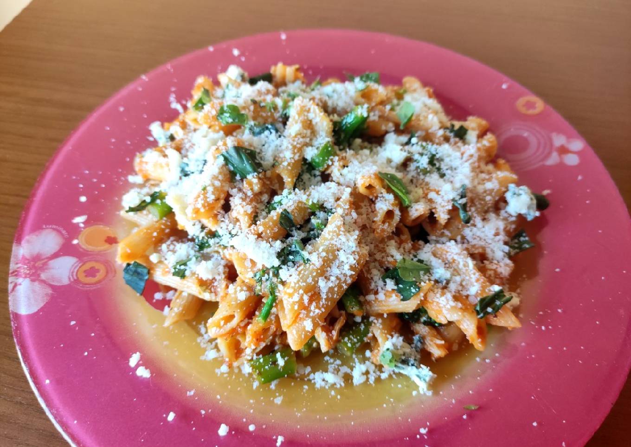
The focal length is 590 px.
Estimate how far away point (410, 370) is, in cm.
22.5
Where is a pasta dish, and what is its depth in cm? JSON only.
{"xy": [326, 224], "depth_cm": 23.1}
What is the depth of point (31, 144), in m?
0.308
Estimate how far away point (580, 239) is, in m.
0.252
